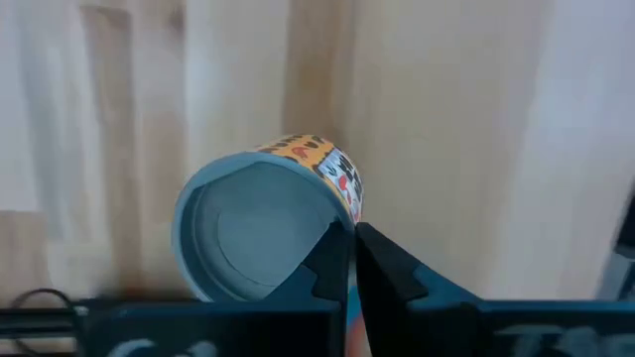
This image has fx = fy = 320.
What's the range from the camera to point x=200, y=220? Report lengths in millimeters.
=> 125 mm
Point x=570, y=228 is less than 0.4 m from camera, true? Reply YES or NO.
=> YES
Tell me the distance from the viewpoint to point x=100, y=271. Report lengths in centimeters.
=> 32.1 cm
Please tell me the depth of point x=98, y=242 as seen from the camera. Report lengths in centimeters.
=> 31.4 cm
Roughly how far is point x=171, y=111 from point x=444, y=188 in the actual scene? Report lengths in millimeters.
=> 245 mm
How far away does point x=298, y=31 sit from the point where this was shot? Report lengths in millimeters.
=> 292 mm
